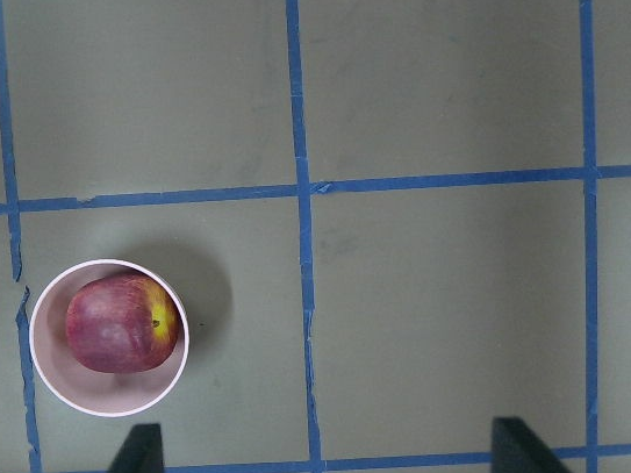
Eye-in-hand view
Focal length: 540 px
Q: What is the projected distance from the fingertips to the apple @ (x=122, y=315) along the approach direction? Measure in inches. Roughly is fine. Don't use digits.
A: nine inches
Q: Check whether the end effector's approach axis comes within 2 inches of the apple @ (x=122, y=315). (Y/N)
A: N
